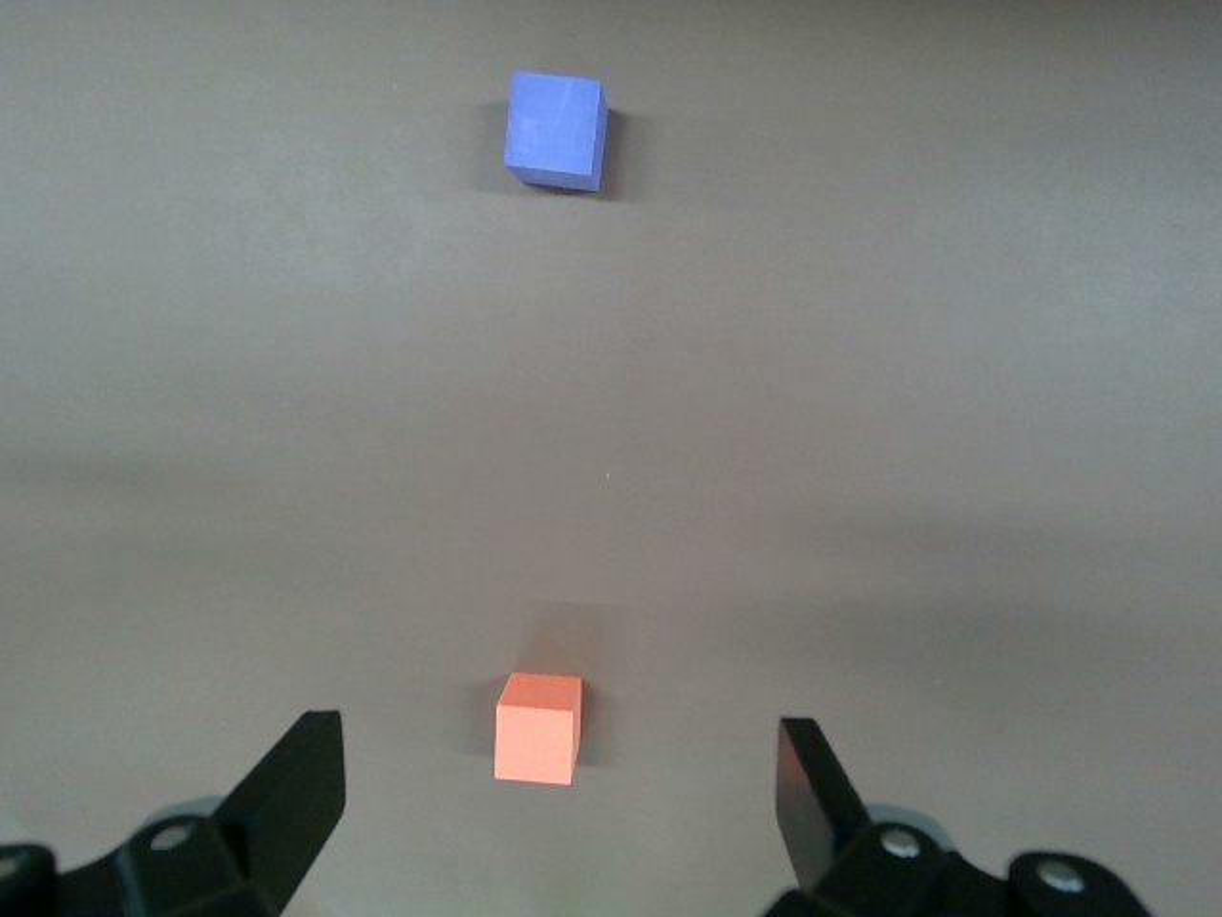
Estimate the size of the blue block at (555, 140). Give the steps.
Physical size ≈ 7.0 cm
Opposite edges: (551, 185), (561, 75)
Apparent size = √((561 - 551)² + (185 - 75)²) = 110 px
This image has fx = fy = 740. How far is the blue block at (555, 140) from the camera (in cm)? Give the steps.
Distance from the camera = focal length · physical size / apparent size = 740 · 7.0 / 110 = 47.1 cm
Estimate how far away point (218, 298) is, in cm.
58.1
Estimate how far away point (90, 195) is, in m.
0.571
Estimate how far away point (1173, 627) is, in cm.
58.7
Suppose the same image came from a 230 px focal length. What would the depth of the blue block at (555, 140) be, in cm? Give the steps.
Distance from the camera = focal length · physical size / apparent size = 230 · 7.0 / 110 = 14.6 cm
